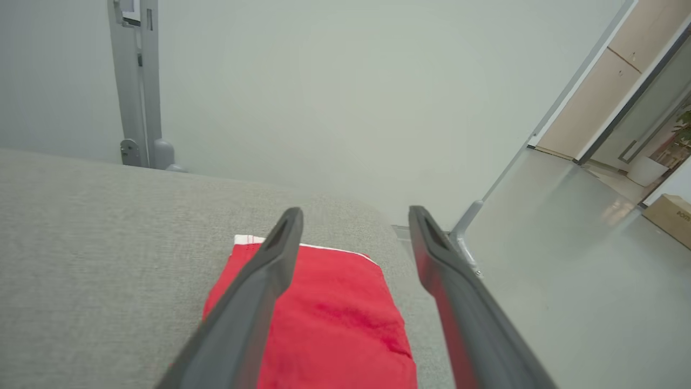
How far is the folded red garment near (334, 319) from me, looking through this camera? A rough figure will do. 210 millimeters
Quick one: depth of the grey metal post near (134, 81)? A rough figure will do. 519 millimeters
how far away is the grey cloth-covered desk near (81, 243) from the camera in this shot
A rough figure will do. 230 millimeters
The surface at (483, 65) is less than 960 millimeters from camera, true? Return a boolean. true
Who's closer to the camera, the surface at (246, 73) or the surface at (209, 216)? the surface at (209, 216)
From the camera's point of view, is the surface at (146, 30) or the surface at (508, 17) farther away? the surface at (508, 17)
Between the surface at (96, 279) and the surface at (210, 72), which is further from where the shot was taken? the surface at (210, 72)
